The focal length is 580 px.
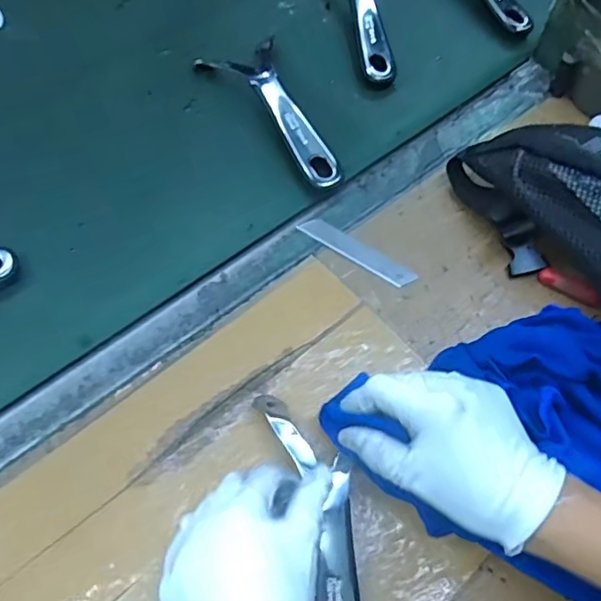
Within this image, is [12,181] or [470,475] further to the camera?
[12,181]

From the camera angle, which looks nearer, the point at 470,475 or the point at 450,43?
the point at 470,475

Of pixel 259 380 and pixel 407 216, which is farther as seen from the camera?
pixel 407 216

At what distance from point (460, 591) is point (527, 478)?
0.331ft

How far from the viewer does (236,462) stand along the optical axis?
0.40 m

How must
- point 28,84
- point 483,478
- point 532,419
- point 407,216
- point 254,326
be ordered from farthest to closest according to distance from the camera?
1. point 254,326
2. point 28,84
3. point 407,216
4. point 532,419
5. point 483,478

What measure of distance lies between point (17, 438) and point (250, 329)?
310 millimetres

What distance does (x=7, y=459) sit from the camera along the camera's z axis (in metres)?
0.39

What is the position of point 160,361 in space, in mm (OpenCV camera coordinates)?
(-103, 45, 427)

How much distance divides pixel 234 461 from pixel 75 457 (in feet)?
0.84

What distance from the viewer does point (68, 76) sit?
564 mm

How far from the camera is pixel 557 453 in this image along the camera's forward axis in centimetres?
38.5

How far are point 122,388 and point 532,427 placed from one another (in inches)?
11.21

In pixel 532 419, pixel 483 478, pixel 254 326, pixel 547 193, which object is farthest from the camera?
pixel 254 326

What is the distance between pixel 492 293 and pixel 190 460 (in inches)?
10.54

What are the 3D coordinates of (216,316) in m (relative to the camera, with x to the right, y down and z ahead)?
(-0.065, 0.012, 0.448)

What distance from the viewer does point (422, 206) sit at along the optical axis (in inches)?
19.90

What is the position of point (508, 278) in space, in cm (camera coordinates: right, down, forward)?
(17.0, -1.8, 47.4)

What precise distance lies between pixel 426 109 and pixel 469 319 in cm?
22.6

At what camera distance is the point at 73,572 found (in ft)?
1.19

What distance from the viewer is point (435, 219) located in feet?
1.64

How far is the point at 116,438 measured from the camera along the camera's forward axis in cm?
60.3

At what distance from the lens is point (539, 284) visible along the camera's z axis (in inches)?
18.65
